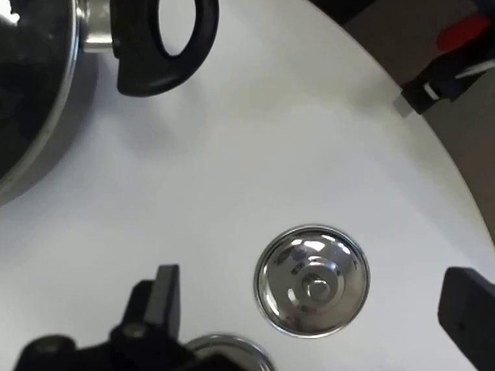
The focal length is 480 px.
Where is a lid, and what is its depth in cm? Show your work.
Location: (312, 269)
Edge pixels: (254, 281), (368, 281)
Span in the image = 368 - 254 = 114 px
Real span ≈ 9.4 cm
Distance = focal length * real span / span in the image = 480 * 9.4 / 114 = 39.6 cm
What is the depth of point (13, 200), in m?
0.38
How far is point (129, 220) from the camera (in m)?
0.38
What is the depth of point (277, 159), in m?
0.38
